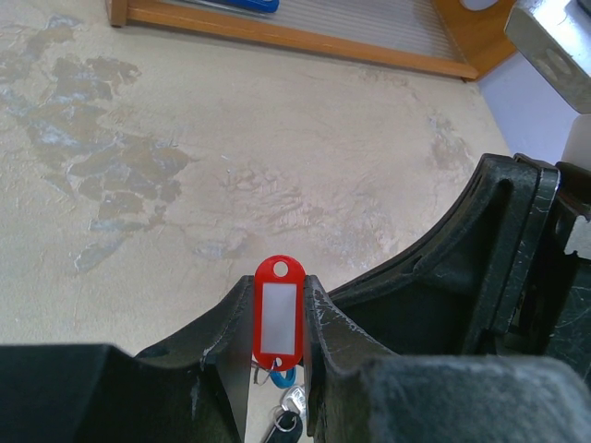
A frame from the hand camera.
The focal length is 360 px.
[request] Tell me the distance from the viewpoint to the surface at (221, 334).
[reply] Approx. 0.084 m
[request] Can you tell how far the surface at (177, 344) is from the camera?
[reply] Approx. 0.077 m
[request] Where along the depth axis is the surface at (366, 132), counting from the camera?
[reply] Approx. 0.400 m
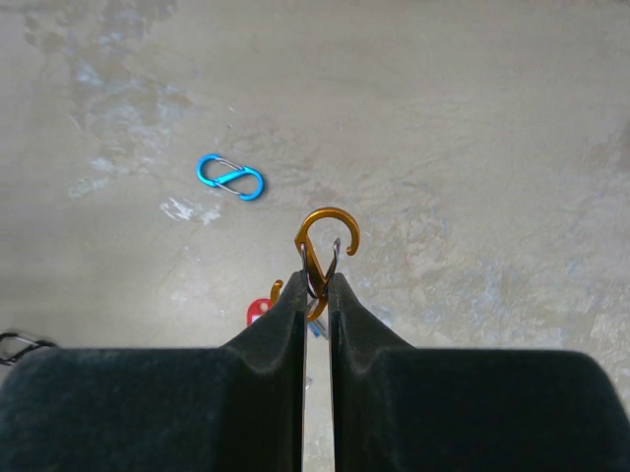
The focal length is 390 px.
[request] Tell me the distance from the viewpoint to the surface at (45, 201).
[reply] Approx. 0.292 m
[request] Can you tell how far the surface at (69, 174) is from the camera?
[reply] Approx. 0.292 m
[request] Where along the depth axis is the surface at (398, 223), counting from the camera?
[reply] Approx. 0.266 m
